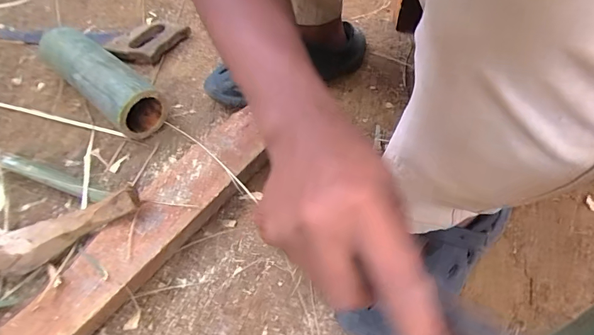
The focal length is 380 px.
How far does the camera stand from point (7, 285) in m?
0.507

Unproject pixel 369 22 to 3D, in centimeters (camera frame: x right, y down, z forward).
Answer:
(13.7, -27.3, 72.1)

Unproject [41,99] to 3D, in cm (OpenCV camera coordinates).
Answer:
(-45.7, -12.2, 68.7)

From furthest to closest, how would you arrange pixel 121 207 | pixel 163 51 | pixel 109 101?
pixel 163 51 > pixel 109 101 > pixel 121 207

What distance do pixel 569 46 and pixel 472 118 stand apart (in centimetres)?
5.0

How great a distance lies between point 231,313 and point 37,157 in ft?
1.358

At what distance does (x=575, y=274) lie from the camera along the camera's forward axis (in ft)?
1.506

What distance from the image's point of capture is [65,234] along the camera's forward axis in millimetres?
479

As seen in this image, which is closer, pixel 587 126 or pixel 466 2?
pixel 466 2

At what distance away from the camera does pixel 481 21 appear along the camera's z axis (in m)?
0.128

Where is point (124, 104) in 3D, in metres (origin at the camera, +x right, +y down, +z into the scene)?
(-0.242, -0.088, 0.537)

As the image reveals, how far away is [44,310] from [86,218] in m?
0.110

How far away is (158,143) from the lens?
606 millimetres

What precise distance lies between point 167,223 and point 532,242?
46.2 centimetres

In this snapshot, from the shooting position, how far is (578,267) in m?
0.463

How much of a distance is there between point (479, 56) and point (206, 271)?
436 mm

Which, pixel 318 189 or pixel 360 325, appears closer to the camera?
pixel 318 189

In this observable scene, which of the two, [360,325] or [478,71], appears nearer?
[478,71]

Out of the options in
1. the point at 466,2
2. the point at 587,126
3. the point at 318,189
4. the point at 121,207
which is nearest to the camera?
the point at 466,2

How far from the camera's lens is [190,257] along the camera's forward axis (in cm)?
50.3

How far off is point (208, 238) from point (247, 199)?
7.5cm

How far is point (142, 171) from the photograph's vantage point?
573 millimetres

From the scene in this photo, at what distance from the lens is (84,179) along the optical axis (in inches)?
21.82
